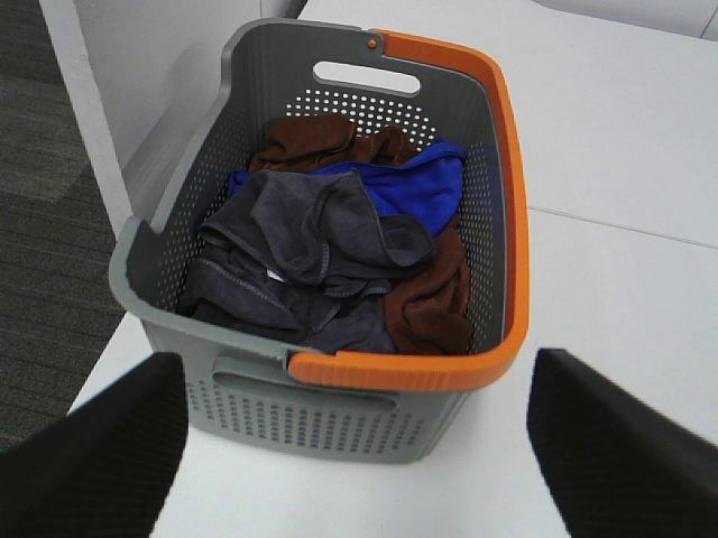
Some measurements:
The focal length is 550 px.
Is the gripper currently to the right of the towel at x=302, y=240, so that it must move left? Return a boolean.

True

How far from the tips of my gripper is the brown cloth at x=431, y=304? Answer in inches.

Distance from the claw tips to the brown cloth at x=431, y=304 is estimated at 13.2 in.

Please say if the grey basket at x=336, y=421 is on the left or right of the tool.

To bring the tool in line with the grey basket at x=336, y=421, nudge it left.

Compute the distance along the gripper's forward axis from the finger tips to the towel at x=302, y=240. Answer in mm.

Looking down the gripper's axis, the fingertips are behind the towel at x=302, y=240 by 370 mm.

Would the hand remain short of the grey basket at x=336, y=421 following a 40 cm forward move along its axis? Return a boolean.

False

